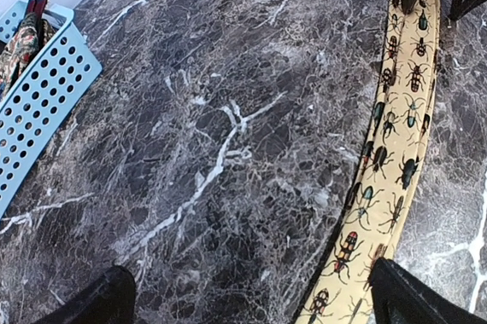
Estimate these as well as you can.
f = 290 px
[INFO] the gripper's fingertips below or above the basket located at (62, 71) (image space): below
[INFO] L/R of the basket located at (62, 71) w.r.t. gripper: left
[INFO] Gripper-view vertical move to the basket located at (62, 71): up
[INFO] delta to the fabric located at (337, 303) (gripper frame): right by 5.6 centimetres, down by 8.2 centimetres and forward by 3.8 centimetres
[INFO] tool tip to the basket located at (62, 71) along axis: 19.5 centimetres
